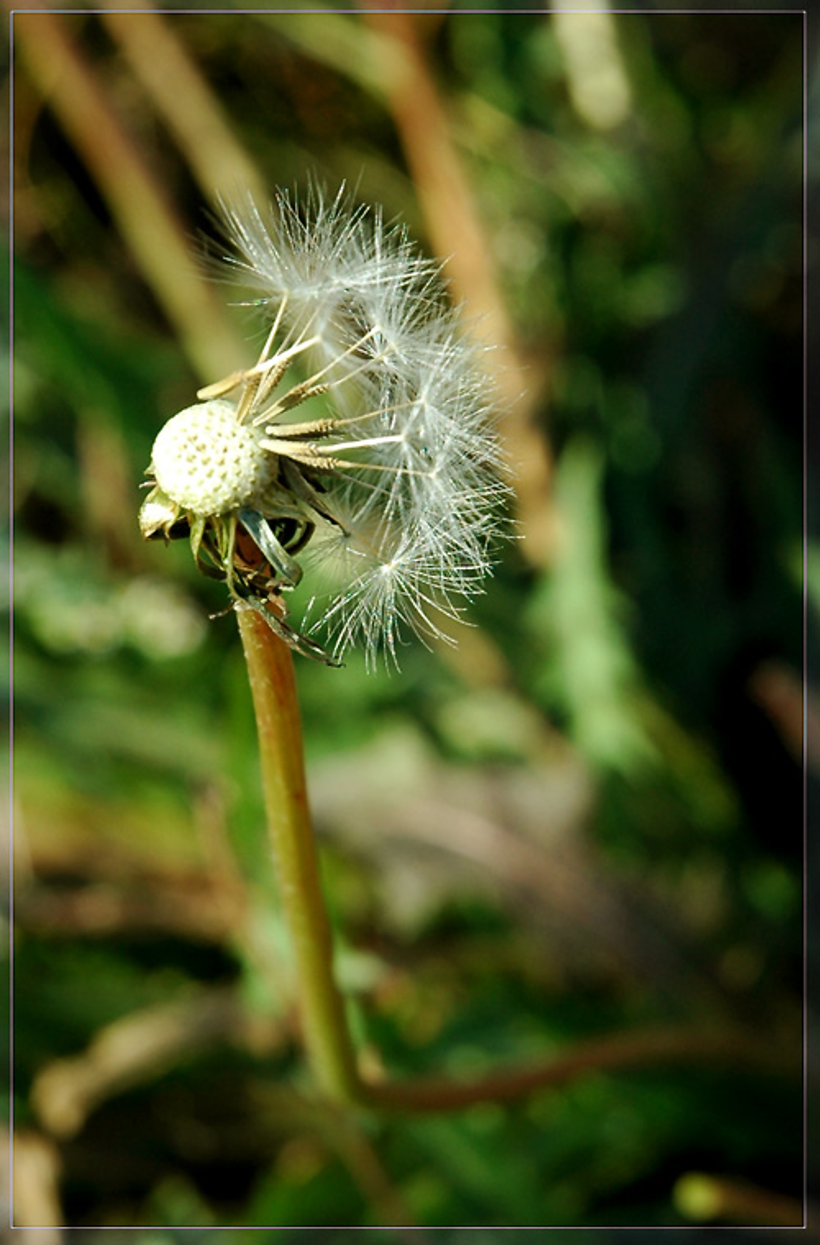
(1) What does the green stem seen at 317,940 measure across, in millimetres?
Solution: 5 mm
(2) How far is the green stem seen at 317,940 from me, looking through this camera, in millimetres?
Solution: 147 mm
